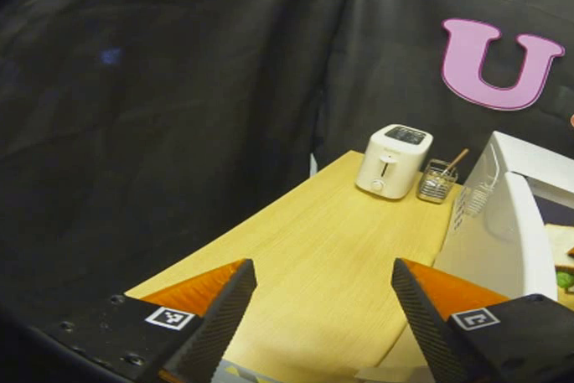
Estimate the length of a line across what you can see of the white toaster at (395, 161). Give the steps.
True size: about 13.2 cm
Edges: (365, 151), (420, 170)
Apparent size = sqrt((420 - 365)^2 + (170 - 151)^2) = 58 px
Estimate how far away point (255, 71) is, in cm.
55.7
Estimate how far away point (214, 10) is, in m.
0.410
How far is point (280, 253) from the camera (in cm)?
40.4
